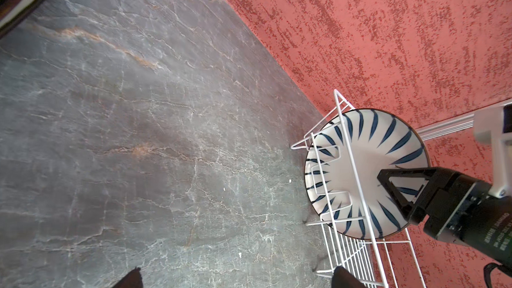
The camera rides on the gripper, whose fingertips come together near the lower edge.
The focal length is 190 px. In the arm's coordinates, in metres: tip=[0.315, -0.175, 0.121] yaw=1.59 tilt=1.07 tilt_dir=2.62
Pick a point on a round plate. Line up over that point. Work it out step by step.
Round plate: at (373, 154)
Spot straight below the gripper: (147, 269)
Gap right in the image ≈ 0.279 m
Gap up in the image ≈ 0.147 m
Image right, in the arm's axes = (cos(yaw), sin(yaw)) = (cos(1.59), sin(1.59)) = (-0.019, 1.000)
Image up, in the arm's axes = (-sin(yaw), cos(yaw)) = (-1.000, -0.019)
Move = gap right · image right + gap up · image up = 0.279 · (-0.019, 1.000) + 0.147 · (-1.000, -0.019) = (-0.152, 0.276) m
Target = tip + move = (0.315, -0.175) + (-0.152, 0.276) = (0.163, 0.101) m
Length of the move = √((-0.152)² + 0.276²) = 0.315 m
Lined up before moving (within 0.02 m)? 0.315 ≥ 0.02, so no
